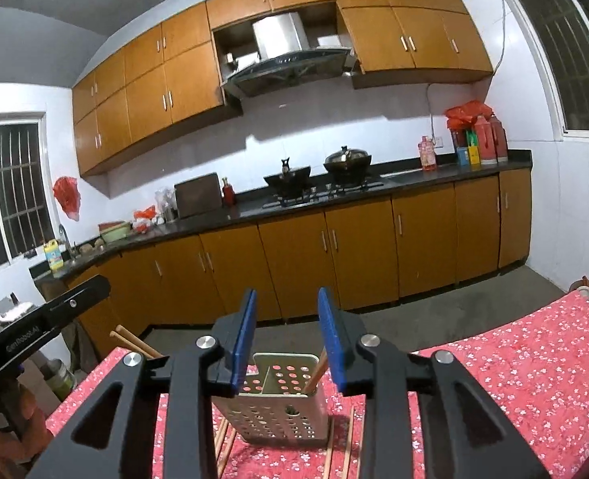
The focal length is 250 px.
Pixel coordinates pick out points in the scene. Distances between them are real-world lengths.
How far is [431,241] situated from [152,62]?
2.337 m

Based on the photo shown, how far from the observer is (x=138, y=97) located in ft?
4.603

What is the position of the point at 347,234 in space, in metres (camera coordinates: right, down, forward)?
(0.295, -0.029, 1.357)

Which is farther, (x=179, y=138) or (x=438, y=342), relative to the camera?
(x=179, y=138)

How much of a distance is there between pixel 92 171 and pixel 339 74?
7.705 ft

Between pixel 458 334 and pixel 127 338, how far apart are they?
141.2 centimetres

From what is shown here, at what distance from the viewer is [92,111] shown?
1454mm

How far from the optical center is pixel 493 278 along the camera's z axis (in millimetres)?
1350

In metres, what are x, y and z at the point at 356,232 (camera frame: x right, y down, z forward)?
(0.342, -0.038, 1.349)

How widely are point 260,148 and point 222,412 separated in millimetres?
1825

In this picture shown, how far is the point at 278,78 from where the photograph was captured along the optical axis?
143.9cm

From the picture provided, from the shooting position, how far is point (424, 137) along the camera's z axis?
1587 millimetres

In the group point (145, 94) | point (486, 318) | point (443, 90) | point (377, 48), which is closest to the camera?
point (486, 318)

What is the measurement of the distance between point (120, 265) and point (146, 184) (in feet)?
2.794

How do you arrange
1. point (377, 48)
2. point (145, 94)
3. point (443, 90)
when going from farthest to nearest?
point (443, 90), point (145, 94), point (377, 48)

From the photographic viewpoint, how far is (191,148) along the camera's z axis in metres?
1.870

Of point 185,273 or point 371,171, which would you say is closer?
point 185,273

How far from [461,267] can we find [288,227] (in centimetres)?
114.9

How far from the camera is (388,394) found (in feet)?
0.195

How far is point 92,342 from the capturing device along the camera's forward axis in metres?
1.107

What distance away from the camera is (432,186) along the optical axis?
1.232 metres

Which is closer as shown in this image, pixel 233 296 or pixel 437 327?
pixel 437 327

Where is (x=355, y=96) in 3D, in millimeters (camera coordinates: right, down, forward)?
(471, -1077, 1629)
